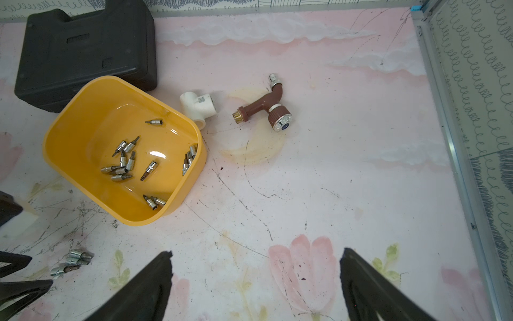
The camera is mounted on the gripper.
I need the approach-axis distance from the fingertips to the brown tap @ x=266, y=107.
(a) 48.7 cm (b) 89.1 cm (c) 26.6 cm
c
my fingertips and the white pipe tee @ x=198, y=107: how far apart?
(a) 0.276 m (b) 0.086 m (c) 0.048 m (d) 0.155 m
a
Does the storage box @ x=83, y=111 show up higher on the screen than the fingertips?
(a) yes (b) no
a
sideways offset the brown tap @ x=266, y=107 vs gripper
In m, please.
Right: 0.020 m.
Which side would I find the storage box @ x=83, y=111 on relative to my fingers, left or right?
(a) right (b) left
b
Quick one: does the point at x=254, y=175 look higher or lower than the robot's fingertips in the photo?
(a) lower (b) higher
b
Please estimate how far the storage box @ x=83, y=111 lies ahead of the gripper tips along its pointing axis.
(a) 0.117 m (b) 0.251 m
b
